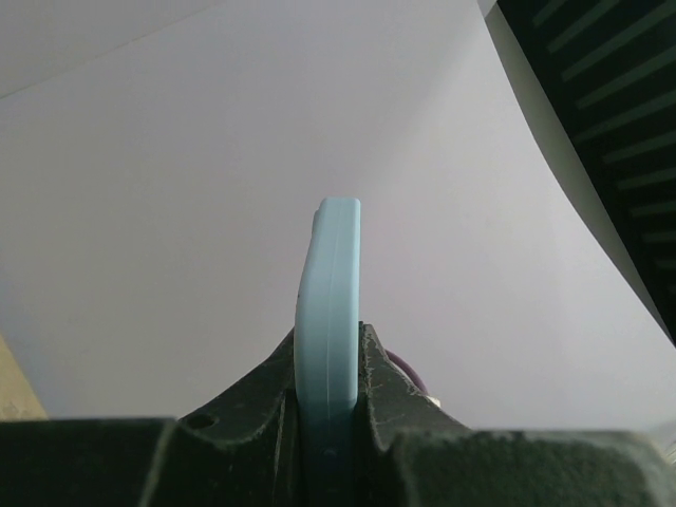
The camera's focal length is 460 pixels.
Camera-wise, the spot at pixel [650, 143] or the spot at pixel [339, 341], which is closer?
the spot at pixel [339, 341]
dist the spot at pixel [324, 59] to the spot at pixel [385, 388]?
about 77 centimetres
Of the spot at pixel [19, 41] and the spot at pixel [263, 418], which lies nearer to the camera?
the spot at pixel [263, 418]
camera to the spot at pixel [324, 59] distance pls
about 77 centimetres
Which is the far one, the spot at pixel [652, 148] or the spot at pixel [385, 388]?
the spot at pixel [652, 148]
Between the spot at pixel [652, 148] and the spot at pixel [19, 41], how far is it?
about 234 centimetres
